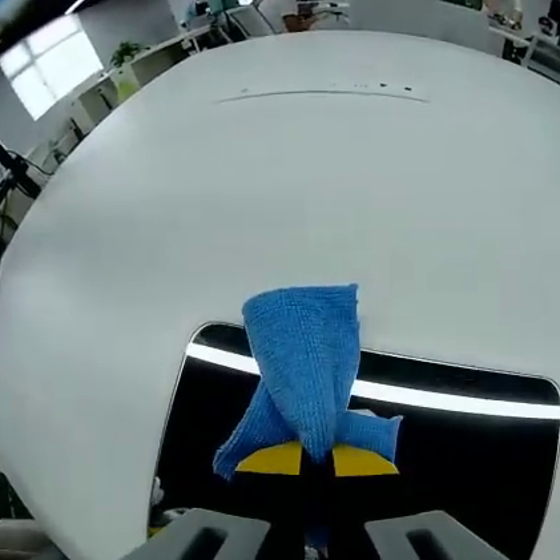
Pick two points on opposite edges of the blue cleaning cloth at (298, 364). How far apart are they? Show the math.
Actual size ≈ 6.8 cm
Edges: (290, 289), (308, 452)
Size in the image = √((308 − 290)² + (452 − 289)²) = 164 px
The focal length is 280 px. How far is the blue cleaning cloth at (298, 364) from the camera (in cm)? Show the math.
Distance from the camera = focal length × actual size / size in the image = 280 × 6.8 / 164 = 11.6 cm
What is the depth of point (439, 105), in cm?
23.9
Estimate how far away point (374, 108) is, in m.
0.242
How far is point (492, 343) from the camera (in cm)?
14.0
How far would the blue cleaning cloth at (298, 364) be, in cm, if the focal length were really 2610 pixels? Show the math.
Distance from the camera = focal length × actual size / size in the image = 2610 × 6.8 / 164 = 108.2 cm
